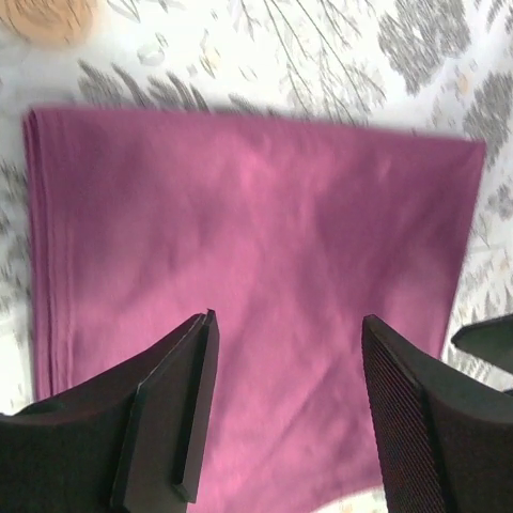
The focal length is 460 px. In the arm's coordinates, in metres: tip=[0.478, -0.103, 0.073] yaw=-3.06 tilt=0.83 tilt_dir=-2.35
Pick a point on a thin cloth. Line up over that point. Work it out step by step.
Thin cloth: at (279, 221)
Spot straight below the gripper: (196, 266)
Error right in the picture ≈ 0.042 m
Error up in the picture ≈ 0.012 m
Picture right, in the arm's axes = (cos(yaw), sin(yaw)) = (cos(-3.06), sin(-3.06)) = (-0.997, -0.082)
Picture up, in the arm's axes = (-sin(yaw), cos(yaw)) = (0.082, -0.997)
Move = error right × picture right + error up × picture up = 0.042 × (-0.997, -0.082) + 0.012 × (0.082, -0.997) = (-0.041, -0.015) m
New position = tip + move = (0.478, -0.103) + (-0.041, -0.015) = (0.437, -0.118) m
Distance to move = √((-0.041)² + (-0.015)²) = 0.044 m
Already lined up (within 0.02 m)? 0.044 ≥ 0.02, so no
